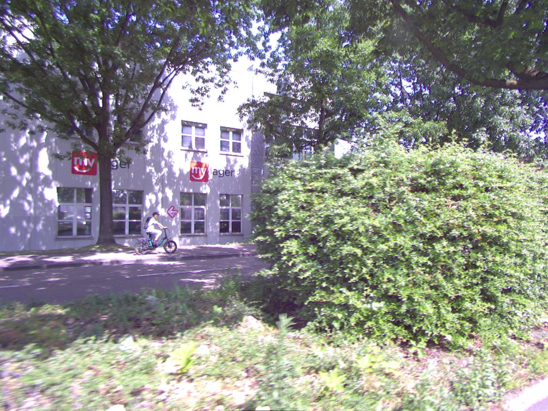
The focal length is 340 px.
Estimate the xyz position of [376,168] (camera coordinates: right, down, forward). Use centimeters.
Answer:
(114, -40, 378)

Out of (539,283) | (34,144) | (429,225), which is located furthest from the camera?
(34,144)

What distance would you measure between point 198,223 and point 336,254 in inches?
878

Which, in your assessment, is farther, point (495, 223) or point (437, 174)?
point (437, 174)

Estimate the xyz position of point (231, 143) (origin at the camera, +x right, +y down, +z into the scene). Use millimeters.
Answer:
(-3595, -5023, 28440)

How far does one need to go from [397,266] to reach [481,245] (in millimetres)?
932

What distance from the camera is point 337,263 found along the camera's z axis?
3777mm

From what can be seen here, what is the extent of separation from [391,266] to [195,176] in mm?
22456

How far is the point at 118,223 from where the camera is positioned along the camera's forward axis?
21971 mm

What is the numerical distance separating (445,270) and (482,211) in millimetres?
727

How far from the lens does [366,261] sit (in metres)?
3.35

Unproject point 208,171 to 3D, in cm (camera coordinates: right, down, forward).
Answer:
(-492, -244, 2516)

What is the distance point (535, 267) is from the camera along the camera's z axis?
3900mm

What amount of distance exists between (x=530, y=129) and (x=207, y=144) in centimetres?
2404

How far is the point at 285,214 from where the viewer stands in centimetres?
380

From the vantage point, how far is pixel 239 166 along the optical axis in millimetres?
26469

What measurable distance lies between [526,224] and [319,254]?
2.39 meters

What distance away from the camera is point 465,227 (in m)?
3.50

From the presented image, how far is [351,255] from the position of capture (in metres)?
3.41

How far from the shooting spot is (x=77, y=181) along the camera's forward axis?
811 inches

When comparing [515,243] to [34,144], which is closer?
[515,243]

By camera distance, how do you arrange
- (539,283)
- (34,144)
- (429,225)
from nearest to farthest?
(429,225) < (539,283) < (34,144)
